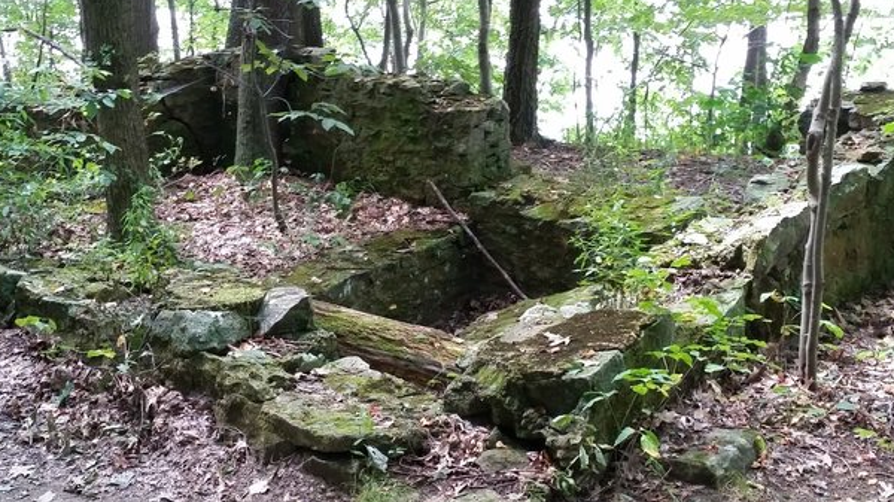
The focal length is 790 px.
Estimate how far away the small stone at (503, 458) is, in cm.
405.5
